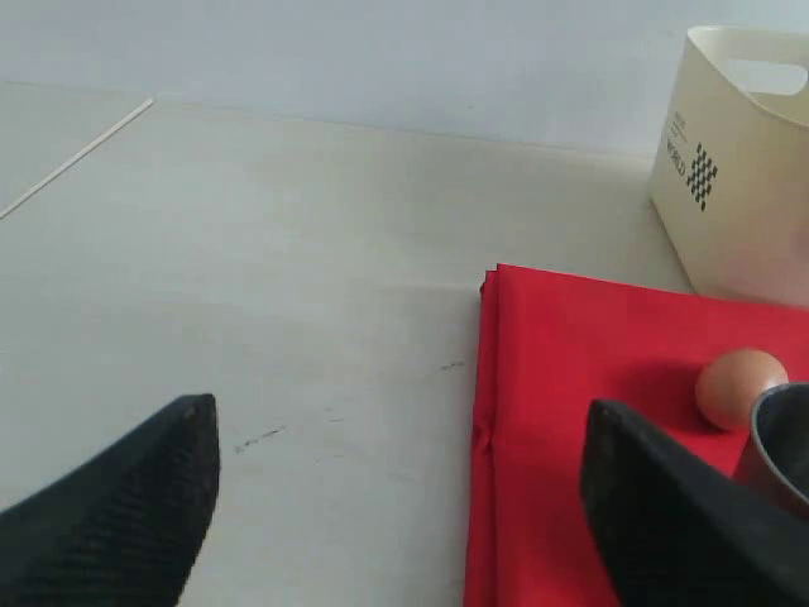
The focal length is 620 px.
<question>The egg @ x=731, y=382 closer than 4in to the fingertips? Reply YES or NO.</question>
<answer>NO</answer>
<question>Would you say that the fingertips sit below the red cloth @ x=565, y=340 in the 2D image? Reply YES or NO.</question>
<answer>YES</answer>
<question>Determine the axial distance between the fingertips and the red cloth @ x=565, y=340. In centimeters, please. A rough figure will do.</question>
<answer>23</answer>
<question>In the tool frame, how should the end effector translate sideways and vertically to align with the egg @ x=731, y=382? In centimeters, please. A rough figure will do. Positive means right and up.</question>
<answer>(17, -9)</answer>
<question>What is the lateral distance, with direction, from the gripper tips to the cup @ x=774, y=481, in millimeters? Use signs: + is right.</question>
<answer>129</answer>
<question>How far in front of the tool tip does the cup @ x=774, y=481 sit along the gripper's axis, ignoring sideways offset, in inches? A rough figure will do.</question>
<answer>3</answer>
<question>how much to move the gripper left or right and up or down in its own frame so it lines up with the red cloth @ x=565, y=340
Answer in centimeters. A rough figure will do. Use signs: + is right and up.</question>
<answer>(9, -9)</answer>
